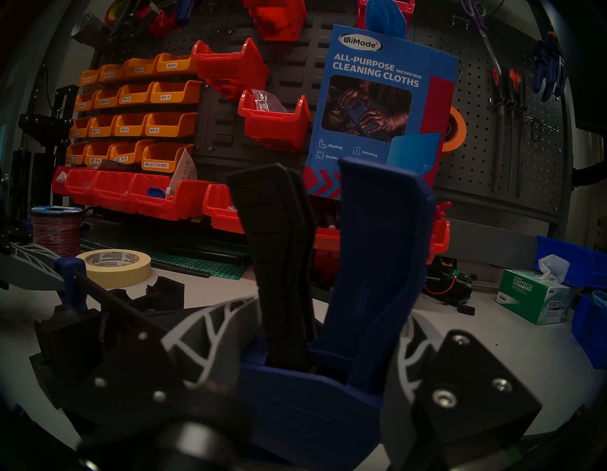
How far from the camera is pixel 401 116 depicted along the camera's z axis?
0.943ft

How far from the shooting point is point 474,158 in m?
0.466

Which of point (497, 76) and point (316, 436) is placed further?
point (497, 76)

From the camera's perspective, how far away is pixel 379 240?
75mm

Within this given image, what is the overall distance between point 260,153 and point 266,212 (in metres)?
0.490

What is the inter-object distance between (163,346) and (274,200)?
5.7 cm

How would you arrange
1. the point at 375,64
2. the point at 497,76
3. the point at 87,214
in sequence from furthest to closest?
the point at 87,214
the point at 497,76
the point at 375,64

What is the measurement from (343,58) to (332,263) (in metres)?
0.318

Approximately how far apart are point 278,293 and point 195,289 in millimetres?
289

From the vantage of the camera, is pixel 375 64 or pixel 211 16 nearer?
pixel 375 64

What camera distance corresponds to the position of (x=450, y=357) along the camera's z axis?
6.5cm

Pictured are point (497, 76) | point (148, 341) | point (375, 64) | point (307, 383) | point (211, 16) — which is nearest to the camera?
point (148, 341)

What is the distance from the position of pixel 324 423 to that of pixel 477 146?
0.607 metres

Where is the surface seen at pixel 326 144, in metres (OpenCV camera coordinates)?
(0.036, -0.120, 0.306)

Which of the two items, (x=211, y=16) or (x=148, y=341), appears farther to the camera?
(x=211, y=16)

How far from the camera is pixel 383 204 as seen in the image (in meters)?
0.072

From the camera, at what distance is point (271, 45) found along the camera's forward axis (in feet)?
1.601

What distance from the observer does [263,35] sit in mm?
457

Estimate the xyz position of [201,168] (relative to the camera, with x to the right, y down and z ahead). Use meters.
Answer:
(-0.243, -0.161, 0.555)

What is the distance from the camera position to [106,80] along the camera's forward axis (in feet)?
1.556

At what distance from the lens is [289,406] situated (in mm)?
89

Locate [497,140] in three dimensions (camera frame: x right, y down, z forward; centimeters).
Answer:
(44.2, -20.8, 43.8)
